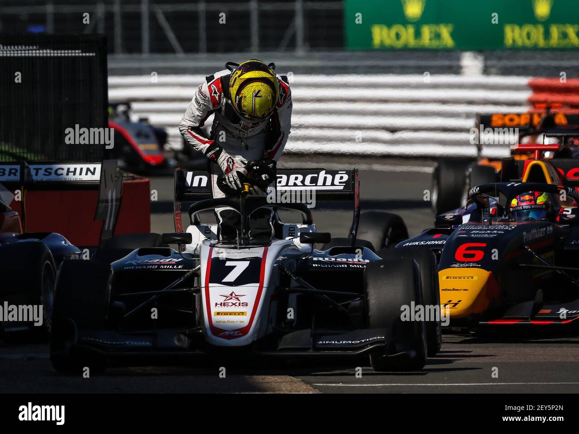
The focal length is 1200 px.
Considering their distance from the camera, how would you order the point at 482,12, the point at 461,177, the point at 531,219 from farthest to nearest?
the point at 482,12 > the point at 461,177 > the point at 531,219

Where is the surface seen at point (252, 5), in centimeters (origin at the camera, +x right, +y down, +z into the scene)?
(-63, -356, 2022)

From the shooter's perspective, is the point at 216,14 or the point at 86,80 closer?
the point at 86,80

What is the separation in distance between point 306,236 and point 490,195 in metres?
3.73

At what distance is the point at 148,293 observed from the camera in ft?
22.1

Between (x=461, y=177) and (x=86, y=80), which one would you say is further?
(x=461, y=177)

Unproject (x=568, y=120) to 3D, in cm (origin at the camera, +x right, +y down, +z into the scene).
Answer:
(343, -119, 1479)

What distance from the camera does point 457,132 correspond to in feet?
65.8

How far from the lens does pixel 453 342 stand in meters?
8.26

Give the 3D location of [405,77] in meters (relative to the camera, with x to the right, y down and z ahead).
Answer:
(1.95, -2.34, 20.15)

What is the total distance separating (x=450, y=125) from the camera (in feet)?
65.8

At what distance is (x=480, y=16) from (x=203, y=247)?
1325 cm

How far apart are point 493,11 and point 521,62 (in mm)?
1126

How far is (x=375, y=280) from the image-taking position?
6620 millimetres

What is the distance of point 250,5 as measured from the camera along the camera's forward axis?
20.2 metres

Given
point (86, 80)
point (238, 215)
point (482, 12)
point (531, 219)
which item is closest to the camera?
point (238, 215)

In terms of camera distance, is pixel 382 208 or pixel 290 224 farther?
pixel 382 208

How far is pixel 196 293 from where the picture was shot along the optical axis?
6.62 m

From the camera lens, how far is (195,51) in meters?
21.3

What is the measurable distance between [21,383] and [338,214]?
947 centimetres

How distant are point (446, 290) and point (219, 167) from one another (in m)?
1.78

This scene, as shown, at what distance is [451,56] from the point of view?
20.1 metres

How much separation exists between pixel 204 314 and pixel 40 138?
638 cm
